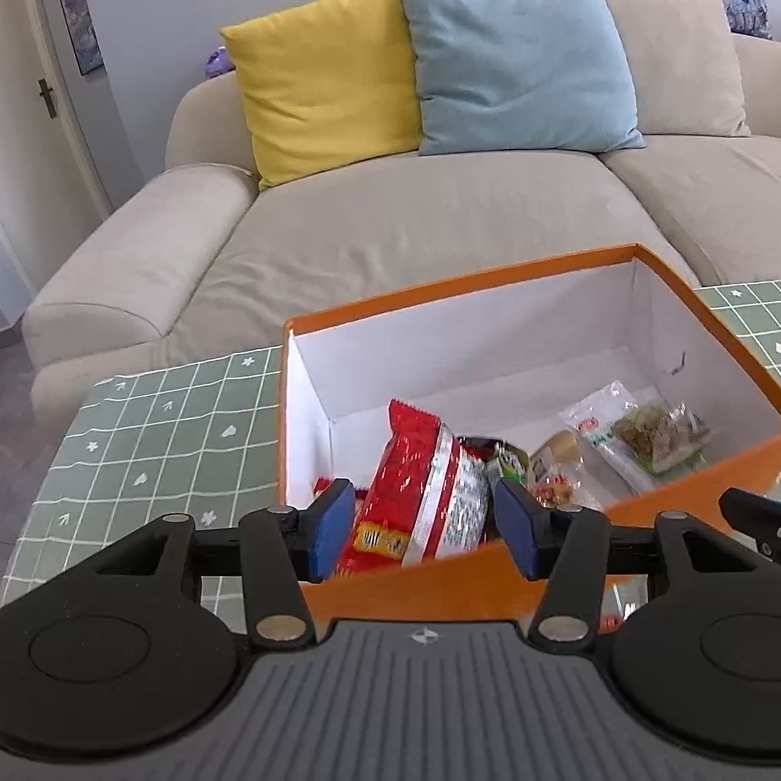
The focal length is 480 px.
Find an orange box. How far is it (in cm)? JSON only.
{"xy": [498, 350], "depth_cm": 39.7}
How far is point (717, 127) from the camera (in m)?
0.821
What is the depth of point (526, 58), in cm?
74.1
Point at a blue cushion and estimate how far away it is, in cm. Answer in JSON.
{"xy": [519, 62], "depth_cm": 74.4}
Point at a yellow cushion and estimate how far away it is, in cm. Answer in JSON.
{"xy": [323, 71], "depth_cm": 80.8}
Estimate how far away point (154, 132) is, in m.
1.124
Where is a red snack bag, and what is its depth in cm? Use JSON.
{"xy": [427, 501], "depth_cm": 26.6}
